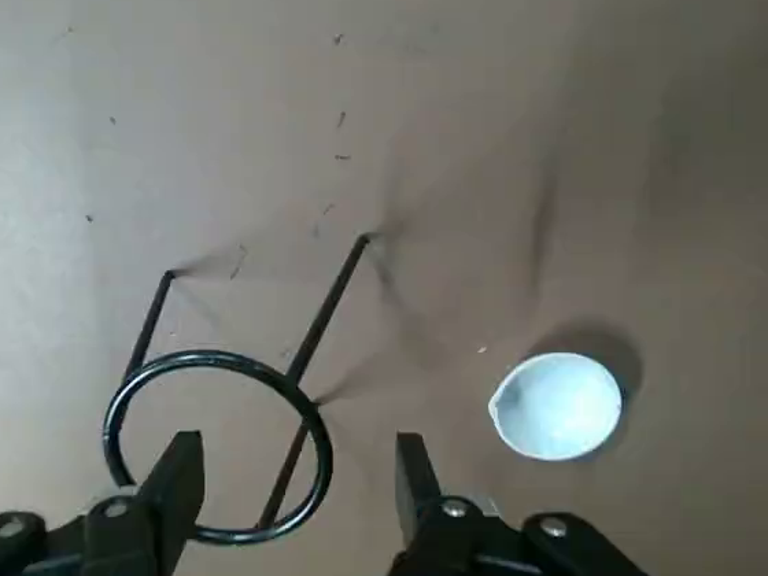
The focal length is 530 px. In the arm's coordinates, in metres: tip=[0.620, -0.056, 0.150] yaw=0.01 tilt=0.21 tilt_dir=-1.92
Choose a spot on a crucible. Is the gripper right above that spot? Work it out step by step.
Crucible: pixel (557, 406)
Going straight down, the gripper lands at: (310, 408)
Error right in the image ≈ 0.124 m
Error up in the image ≈ -0.067 m
Image right, in the arm's axes = (cos(yaw), sin(yaw)) = (cos(0.01), sin(0.01)) = (1.000, 0.010)
Image up, in the arm's axes = (-sin(yaw), cos(yaw)) = (-0.010, 1.000)
Move = error right · image right + error up · image up = 0.124 · (1.000, 0.010) + (-0.067) · (-0.010, 1.000) = (0.125, -0.066) m
Goal = tip + move = (0.620, -0.056) + (0.125, -0.066) = (0.745, -0.122) m
Length of the move = √(0.125² + (-0.066)²) = 0.141 m
Lined up (within 0.02 m)? 0.141 ≥ 0.02, so no
